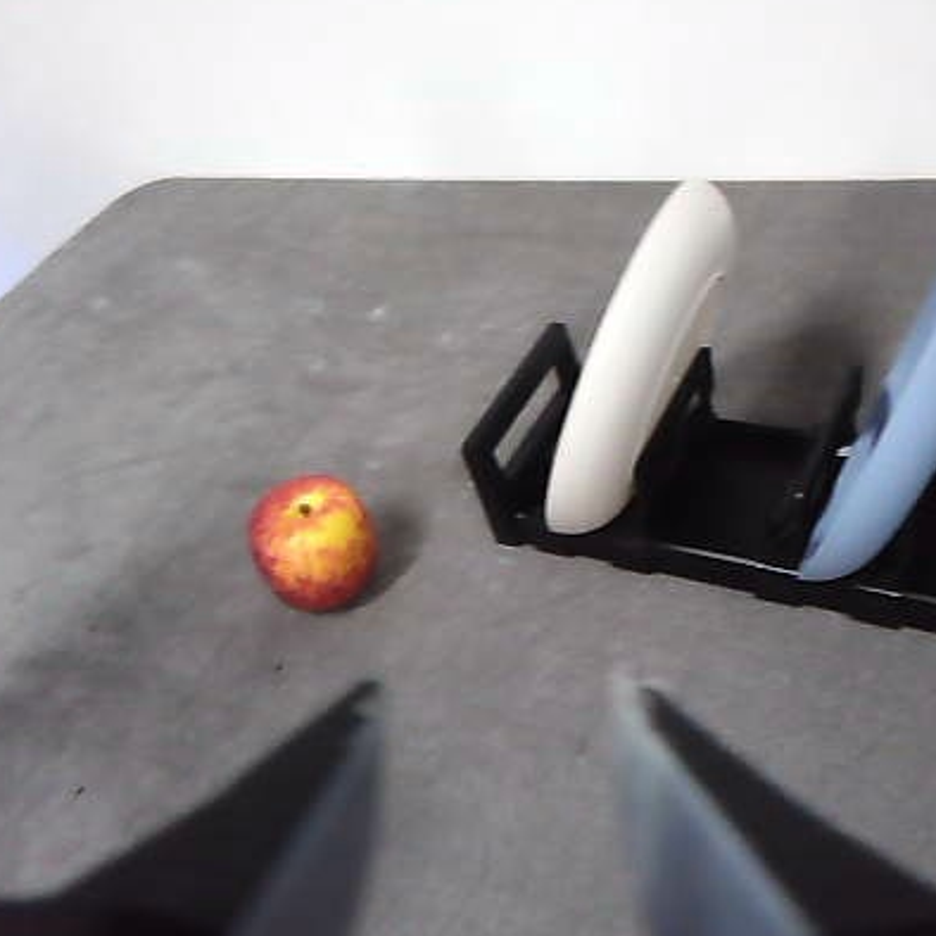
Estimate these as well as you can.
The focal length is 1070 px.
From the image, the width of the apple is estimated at 67 millimeters.
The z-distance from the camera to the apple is 592 millimeters.
